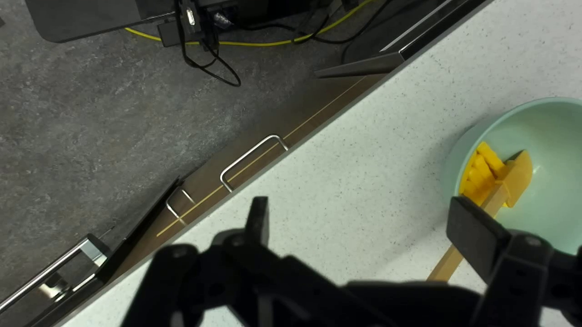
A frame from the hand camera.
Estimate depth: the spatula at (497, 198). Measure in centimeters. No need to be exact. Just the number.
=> 34
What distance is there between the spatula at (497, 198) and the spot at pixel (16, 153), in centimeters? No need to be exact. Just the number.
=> 150
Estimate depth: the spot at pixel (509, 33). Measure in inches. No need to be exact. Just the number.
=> 14
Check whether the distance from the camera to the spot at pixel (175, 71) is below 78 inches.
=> Yes.
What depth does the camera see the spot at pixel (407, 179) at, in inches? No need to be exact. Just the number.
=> 15
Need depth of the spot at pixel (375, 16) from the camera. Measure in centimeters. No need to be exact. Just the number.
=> 121
